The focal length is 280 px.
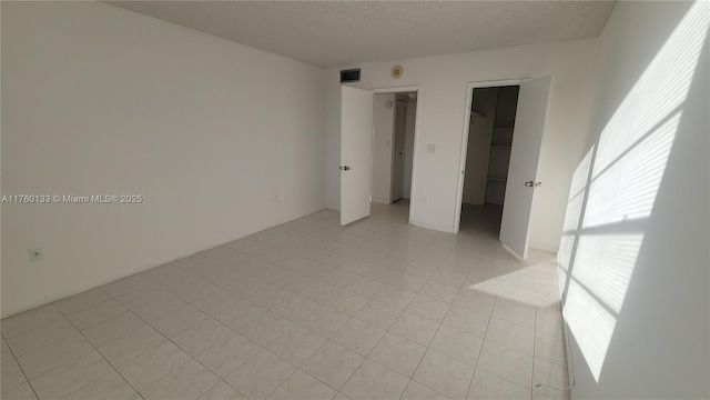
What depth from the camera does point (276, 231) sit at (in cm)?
412

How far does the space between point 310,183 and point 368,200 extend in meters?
1.07

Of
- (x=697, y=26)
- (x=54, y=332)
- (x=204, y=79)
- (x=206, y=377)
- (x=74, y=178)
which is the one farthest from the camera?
(x=204, y=79)

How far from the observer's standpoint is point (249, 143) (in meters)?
3.77

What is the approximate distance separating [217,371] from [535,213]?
147 inches

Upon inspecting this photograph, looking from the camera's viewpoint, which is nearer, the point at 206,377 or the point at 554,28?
the point at 206,377

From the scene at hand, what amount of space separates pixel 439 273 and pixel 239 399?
208cm

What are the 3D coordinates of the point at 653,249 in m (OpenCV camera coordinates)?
(0.96, 0.16, 0.90)

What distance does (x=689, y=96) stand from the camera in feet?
2.70

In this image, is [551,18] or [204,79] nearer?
[551,18]

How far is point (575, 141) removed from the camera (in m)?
3.20

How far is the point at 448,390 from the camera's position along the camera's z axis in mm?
1565

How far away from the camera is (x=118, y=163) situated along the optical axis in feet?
8.55

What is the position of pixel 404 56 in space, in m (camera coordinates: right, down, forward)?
(0.68, -1.99, 3.87)

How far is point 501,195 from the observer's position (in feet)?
19.2

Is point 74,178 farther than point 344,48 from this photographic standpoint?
No

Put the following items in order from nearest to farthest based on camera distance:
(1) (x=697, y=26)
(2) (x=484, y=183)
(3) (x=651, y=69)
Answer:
(1) (x=697, y=26) → (3) (x=651, y=69) → (2) (x=484, y=183)

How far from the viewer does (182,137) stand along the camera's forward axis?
3.05 metres

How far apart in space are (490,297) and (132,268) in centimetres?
345

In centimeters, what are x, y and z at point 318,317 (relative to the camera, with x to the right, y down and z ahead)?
(-28, 92, 219)

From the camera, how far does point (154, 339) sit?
75.6 inches

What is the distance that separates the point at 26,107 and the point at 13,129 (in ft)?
0.61

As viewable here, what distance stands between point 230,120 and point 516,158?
3.55m
